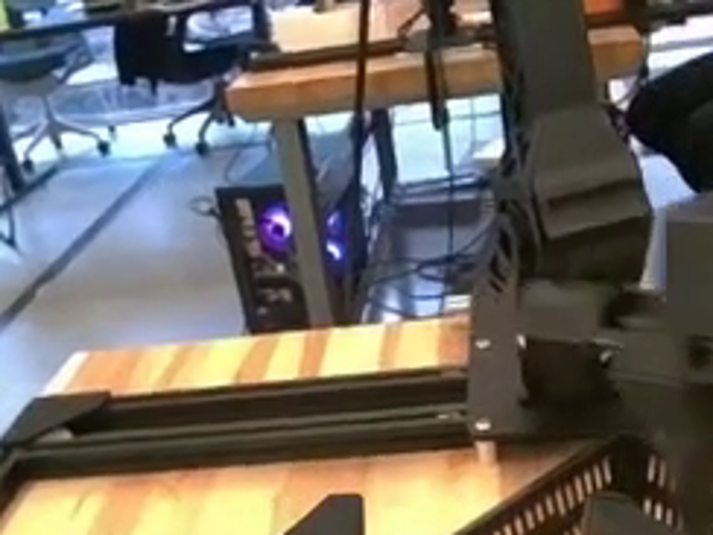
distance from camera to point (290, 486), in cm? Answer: 57.0 centimetres
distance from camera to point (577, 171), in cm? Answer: 50.4 centimetres
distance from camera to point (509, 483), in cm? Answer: 53.3 centimetres
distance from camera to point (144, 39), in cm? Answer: 428.5 centimetres
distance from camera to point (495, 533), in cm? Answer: 42.6 centimetres
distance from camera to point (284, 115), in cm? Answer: 181.1 centimetres
